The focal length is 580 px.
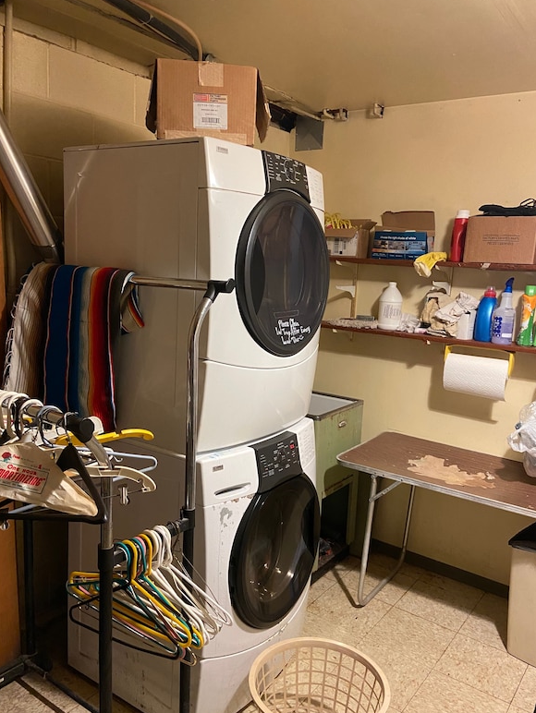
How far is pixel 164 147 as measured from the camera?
164cm

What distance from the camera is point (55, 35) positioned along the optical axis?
2.08 m

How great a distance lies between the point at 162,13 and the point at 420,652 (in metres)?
2.52

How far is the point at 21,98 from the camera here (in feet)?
6.58

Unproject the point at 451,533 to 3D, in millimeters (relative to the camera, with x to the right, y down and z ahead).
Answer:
(913, 882, 2856)

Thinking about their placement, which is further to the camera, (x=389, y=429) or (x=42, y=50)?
(x=389, y=429)

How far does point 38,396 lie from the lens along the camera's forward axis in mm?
1866

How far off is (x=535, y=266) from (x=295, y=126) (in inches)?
61.6

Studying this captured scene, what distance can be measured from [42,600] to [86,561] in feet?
1.54

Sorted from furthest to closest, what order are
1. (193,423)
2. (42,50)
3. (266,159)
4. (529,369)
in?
1. (529,369)
2. (42,50)
3. (266,159)
4. (193,423)

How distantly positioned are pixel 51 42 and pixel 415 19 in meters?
1.26

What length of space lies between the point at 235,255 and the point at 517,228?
4.28ft

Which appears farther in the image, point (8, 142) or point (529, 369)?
point (529, 369)

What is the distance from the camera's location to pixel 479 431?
271cm

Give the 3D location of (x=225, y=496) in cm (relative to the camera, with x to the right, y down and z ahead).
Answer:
(-13, 41, 170)

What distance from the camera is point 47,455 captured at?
1.08 meters

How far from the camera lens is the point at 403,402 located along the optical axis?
9.63ft

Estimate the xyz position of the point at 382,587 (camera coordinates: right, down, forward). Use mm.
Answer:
(548, 1111, 2749)

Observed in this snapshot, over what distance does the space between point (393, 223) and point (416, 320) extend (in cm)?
48

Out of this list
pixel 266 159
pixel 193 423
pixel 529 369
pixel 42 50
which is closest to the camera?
pixel 193 423

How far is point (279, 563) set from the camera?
201 centimetres

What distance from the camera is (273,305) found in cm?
179

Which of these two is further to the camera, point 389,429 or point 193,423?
point 389,429
